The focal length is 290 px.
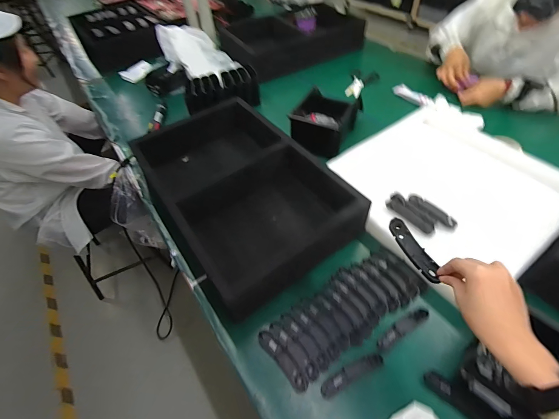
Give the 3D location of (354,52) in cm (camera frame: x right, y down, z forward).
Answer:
(34.1, -71.3, 130.9)

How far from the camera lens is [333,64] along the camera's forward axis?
1.215 m

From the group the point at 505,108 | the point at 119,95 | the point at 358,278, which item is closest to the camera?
the point at 358,278

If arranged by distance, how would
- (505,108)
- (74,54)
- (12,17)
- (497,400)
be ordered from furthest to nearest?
(74,54), (505,108), (12,17), (497,400)

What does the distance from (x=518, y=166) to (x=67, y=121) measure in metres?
1.543

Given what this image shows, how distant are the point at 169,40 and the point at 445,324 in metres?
1.507

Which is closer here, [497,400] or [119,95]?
[497,400]

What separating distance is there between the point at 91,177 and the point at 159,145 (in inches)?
17.78

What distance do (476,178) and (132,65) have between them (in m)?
1.512

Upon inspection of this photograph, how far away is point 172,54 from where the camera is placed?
130.8 centimetres

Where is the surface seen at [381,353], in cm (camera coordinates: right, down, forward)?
(18.5, 26.2, 53.8)

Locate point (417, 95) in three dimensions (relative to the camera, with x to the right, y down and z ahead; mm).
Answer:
(496, -412, 1048)

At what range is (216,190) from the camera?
0.736 m

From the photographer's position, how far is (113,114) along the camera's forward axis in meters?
1.099

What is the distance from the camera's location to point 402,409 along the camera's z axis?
485 mm

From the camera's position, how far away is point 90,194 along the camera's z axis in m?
1.032

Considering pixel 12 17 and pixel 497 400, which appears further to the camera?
pixel 12 17

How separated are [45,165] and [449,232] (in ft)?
3.876

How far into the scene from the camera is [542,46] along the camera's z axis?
986 mm

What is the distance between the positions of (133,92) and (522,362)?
4.889 feet

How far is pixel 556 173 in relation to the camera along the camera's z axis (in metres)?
0.750

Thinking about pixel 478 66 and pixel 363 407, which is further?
pixel 478 66

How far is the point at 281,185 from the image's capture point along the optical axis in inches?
31.70
